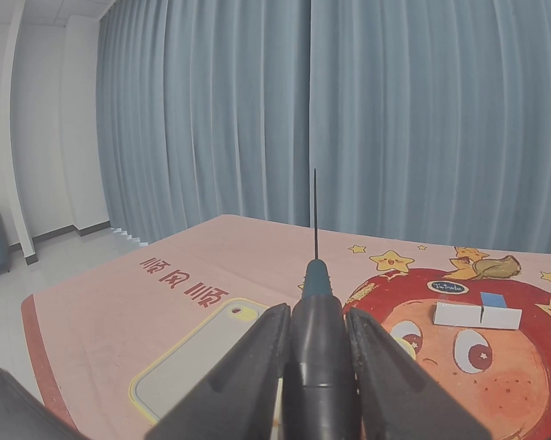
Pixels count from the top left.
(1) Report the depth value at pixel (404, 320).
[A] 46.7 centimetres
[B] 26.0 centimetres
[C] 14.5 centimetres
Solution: [B]
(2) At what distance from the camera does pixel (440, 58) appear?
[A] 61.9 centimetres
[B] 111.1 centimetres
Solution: [A]
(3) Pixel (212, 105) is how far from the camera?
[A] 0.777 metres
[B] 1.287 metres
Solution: [B]
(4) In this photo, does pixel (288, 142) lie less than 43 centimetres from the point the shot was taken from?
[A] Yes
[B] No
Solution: [B]
